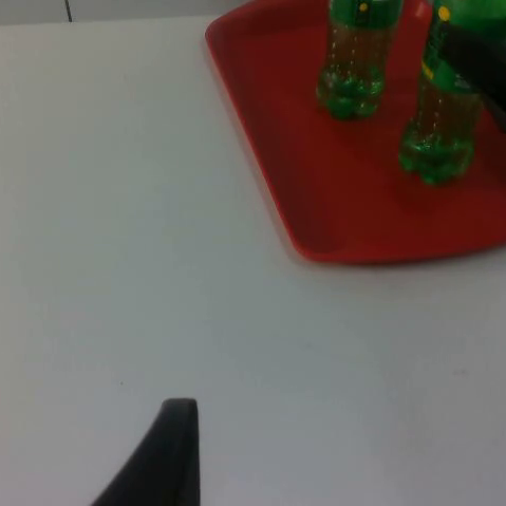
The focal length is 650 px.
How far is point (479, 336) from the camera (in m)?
0.462
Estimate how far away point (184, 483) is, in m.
0.087
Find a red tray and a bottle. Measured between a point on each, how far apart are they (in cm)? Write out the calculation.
Red tray: at (350, 205), depth ~ 54.3 cm
Bottle: at (361, 25), depth ~ 53.1 cm
Difference across the image ~ 14.5 cm
Depth difference = 54.3 - 53.1 = 1.2 cm
Straight-line distance = sqrt(difference across the image**2 + depth difference**2) = sqrt(14.5**2 + 1.2**2) = 14.5 cm
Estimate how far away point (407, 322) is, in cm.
47.0
